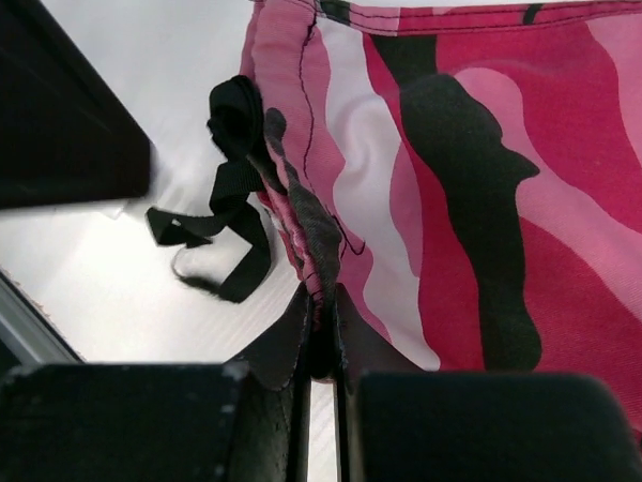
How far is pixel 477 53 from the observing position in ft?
0.615

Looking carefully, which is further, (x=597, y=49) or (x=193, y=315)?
(x=193, y=315)

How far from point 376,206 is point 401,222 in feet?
0.044

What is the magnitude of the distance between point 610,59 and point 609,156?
0.042 metres

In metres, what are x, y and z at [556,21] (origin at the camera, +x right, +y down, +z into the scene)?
(0.104, -0.096, 0.181)

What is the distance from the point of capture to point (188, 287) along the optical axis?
217 millimetres

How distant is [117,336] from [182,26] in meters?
0.172

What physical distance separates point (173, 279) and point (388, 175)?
0.401 feet

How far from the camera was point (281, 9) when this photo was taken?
0.203 meters

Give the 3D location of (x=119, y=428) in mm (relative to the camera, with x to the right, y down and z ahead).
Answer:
(-15, 14, 31)

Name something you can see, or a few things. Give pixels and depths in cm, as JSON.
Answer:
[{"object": "pink camouflage cloth trousers", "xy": [500, 182], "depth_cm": 17.0}, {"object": "black webbing strap", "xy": [227, 220], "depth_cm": 18.7}, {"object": "white bench", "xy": [179, 54], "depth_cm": 23.0}]

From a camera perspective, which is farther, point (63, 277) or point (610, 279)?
point (63, 277)

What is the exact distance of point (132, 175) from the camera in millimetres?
84

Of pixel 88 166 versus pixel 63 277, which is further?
pixel 63 277

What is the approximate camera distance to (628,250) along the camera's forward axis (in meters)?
0.160

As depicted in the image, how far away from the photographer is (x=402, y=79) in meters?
0.192

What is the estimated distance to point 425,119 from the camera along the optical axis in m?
0.182

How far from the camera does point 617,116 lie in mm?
171
